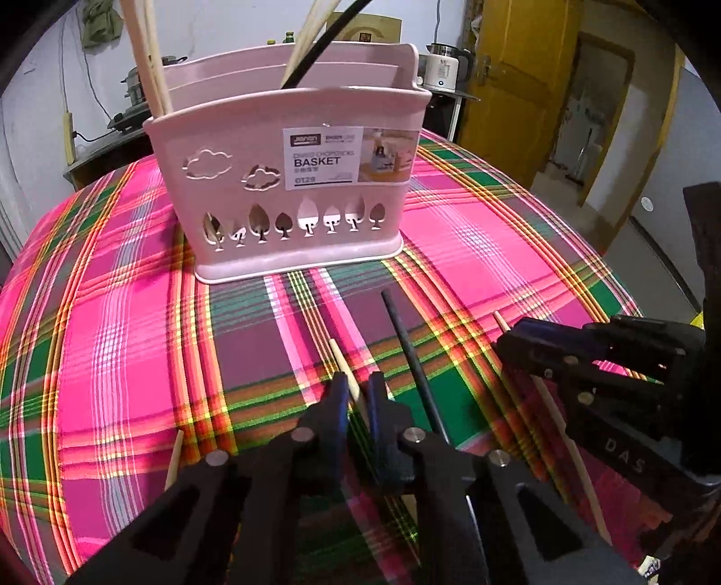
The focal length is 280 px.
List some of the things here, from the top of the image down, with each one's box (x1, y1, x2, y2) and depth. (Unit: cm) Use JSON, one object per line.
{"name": "pink plastic chopstick basket", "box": [145, 42, 430, 284], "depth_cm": 12.1}
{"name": "black chopstick", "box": [381, 289, 452, 445], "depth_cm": 12.2}

